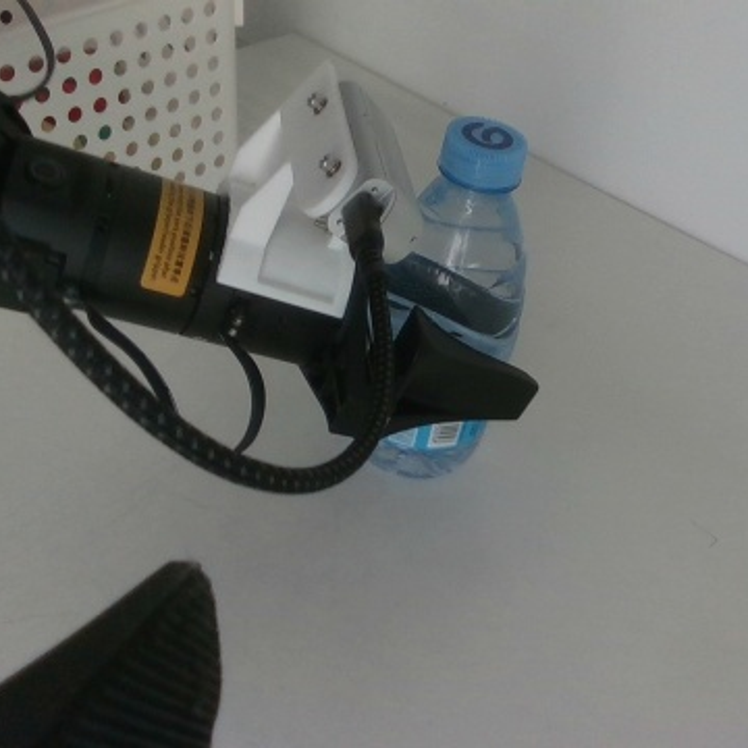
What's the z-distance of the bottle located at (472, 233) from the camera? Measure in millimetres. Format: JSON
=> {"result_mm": 351}
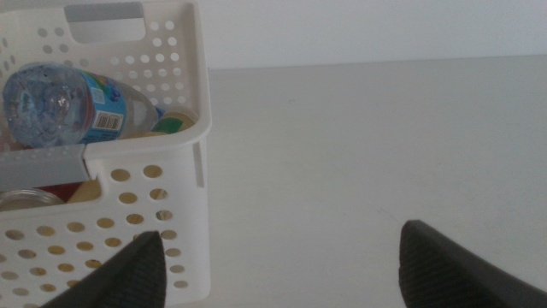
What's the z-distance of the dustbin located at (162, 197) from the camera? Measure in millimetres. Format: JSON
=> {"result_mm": 201}
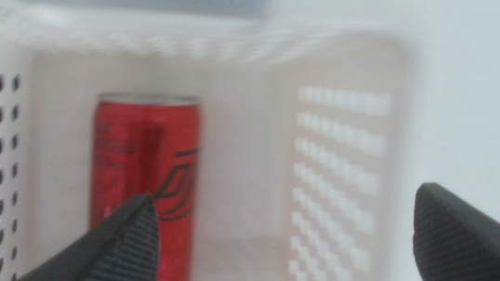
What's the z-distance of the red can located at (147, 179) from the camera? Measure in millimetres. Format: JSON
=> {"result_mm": 213}
